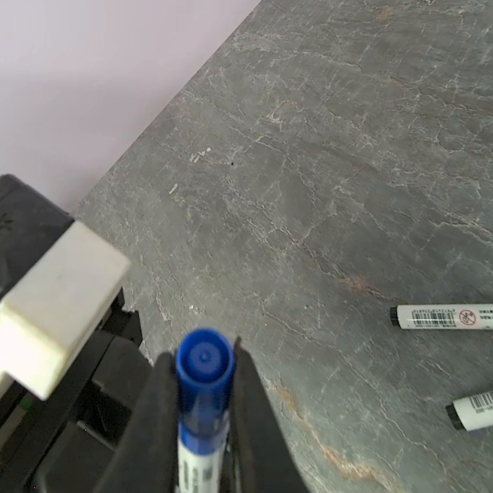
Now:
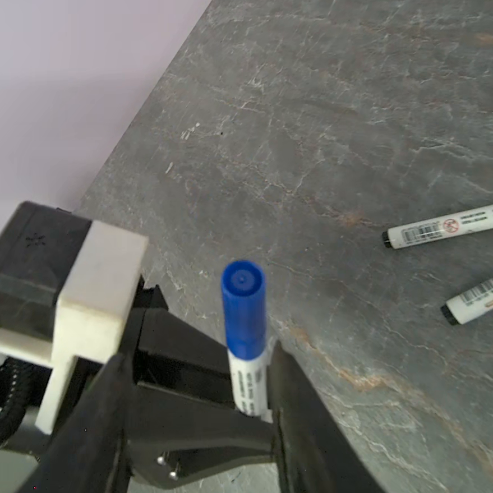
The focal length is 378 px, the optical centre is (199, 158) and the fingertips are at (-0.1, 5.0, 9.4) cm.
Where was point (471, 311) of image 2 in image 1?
[480, 419]
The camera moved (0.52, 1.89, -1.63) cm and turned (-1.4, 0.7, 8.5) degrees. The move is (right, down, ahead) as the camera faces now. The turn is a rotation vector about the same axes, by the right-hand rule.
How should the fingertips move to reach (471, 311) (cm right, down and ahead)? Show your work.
Match in image 1: (480, 419)
Lens distortion: small, but non-square pixels can throw off triangulation
Estimated depth ≈ 23.2 cm
Right of the camera ≈ 16.6 cm
Down from the camera ≈ 8.8 cm
From the fingertips = (right, down, depth) - fingertips = (16.6, 8.8, 23.2) - (-0.1, 5.0, 9.4) = (16.7, 3.8, 13.8) cm
Between the fingers? no
